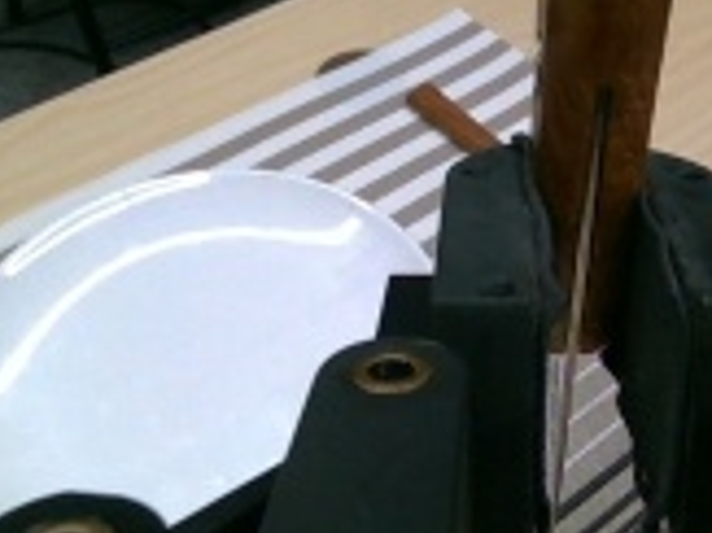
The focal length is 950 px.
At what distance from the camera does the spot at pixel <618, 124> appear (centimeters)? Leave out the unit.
8.3

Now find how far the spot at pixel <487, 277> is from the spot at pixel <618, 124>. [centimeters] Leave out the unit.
1.9

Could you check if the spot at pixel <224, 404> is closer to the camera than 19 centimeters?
no

